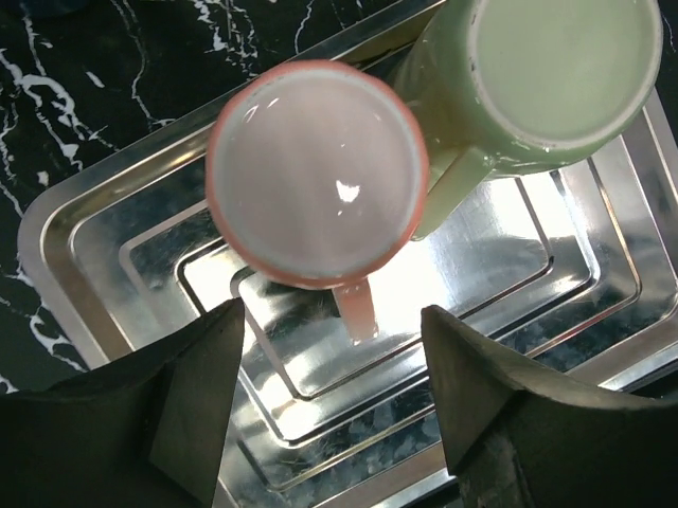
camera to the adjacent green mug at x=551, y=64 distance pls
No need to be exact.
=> Depth: 14 cm.
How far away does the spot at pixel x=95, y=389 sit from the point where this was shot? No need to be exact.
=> About 7 cm from the camera.
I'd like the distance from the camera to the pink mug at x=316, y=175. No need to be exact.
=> Its depth is about 14 cm.
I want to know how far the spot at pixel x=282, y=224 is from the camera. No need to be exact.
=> 14 cm or so.
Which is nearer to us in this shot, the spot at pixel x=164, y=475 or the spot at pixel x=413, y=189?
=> It's the spot at pixel x=164, y=475.
